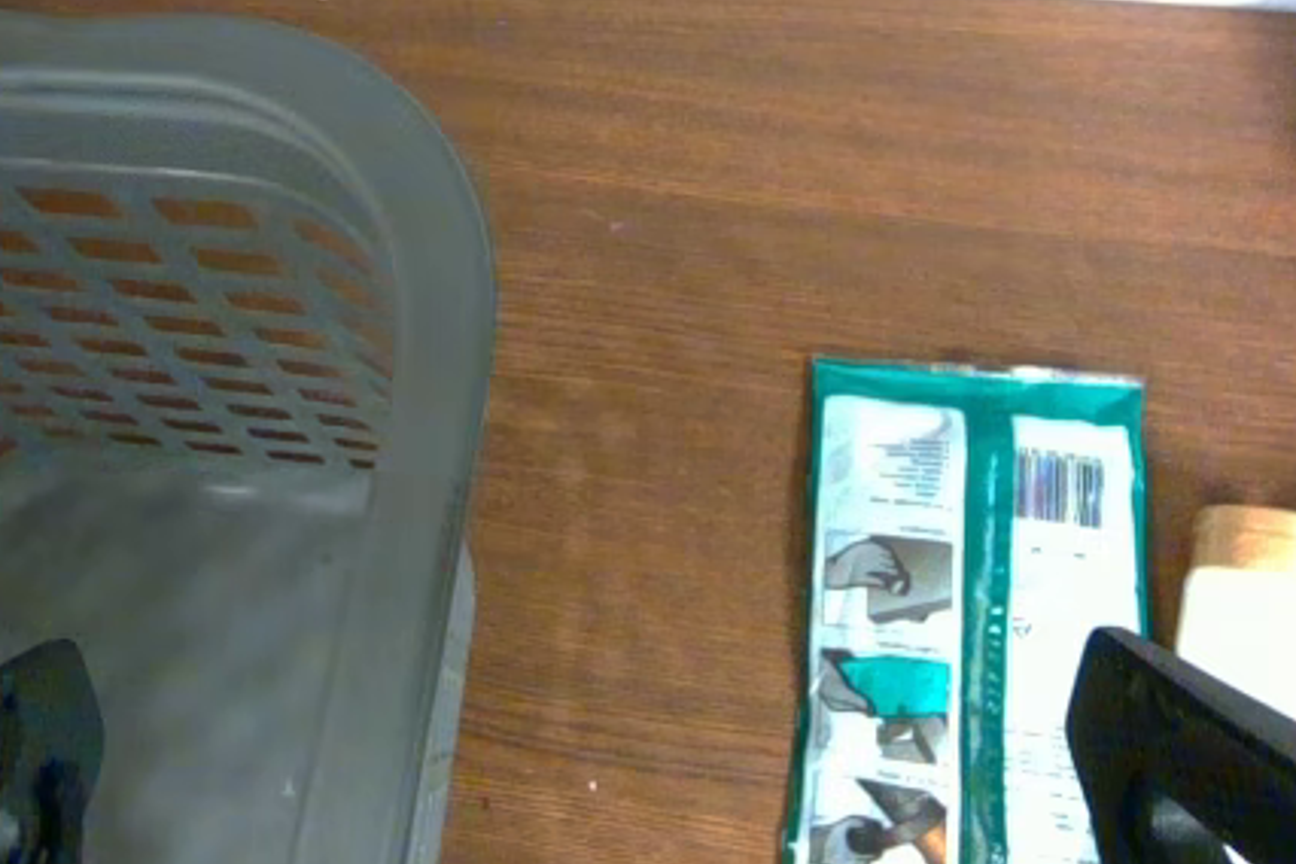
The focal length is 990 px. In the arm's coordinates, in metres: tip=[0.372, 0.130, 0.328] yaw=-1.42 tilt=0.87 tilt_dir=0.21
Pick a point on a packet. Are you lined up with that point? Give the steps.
Packet: at (975, 463)
Where the gripper would land if lowered straight down: (643, 752)
Offset right in the picture ≈ 0.144 m
Offset up in the picture ≈ 0.116 m
Picture right, in the arm's axes = (cos(yaw), sin(yaw)) = (cos(-1.42), sin(-1.42)) = (0.150, -0.989)
Picture up, in the arm's axes = (-sin(yaw), cos(yaw)) = (0.989, 0.150)
Move = offset right * picture right + offset up * picture up = 0.144 * (0.150, -0.989) + 0.116 * (0.989, 0.150) = (0.136, -0.125) m
New position = tip + move = (0.372, 0.130) + (0.136, -0.125) = (0.508, 0.005) m
Distance to move = sqrt(0.136^2 + (-0.125)^2) = 0.185 m
Lined up (within 0.02 m)? 0.185 >= 0.02, so no
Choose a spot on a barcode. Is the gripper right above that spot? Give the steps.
Barcode: at (1057, 479)
Where the gripper would land if lowered straight down: (643, 752)
Offset right in the picture ≈ 0.177 m
Offset up in the picture ≈ 0.108 m
Picture right, in the arm's axes = (cos(yaw), sin(yaw)) = (cos(-1.42), sin(-1.42)) = (0.150, -0.989)
Picture up, in the arm's axes = (-sin(yaw), cos(yaw)) = (0.989, 0.150)
Move = offset right * picture right + offset up * picture up = 0.177 * (0.150, -0.989) + 0.108 * (0.989, 0.150) = (0.133, -0.159) m
New position = tip + move = (0.372, 0.130) + (0.133, -0.159) = (0.505, -0.029) m
Distance to move = sqrt(0.133^2 + (-0.159)^2) = 0.207 m
Lined up (within 0.02 m)? 0.207 >= 0.02, so no
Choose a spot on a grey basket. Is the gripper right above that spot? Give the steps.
Grey basket: at (56, 266)
Where the gripper would land if lowered straight down: (643, 752)
Offset right in the picture ≈ -0.157 m
Offset up in the picture ≈ 0.120 m
Picture right, in the arm's axes = (cos(yaw), sin(yaw)) = (cos(-1.42), sin(-1.42)) = (0.150, -0.989)
Picture up, in the arm's axes = (-sin(yaw), cos(yaw)) = (0.989, 0.150)
Move = offset right * picture right + offset up * picture up = -0.157 * (0.150, -0.989) + 0.120 * (0.989, 0.150) = (0.095, 0.173) m
New position = tip + move = (0.372, 0.130) + (0.095, 0.173) = (0.467, 0.303) m
Distance to move = sqrt(0.095^2 + 0.173^2) = 0.197 m
Lined up (within 0.02 m)? 0.197 >= 0.02, so no
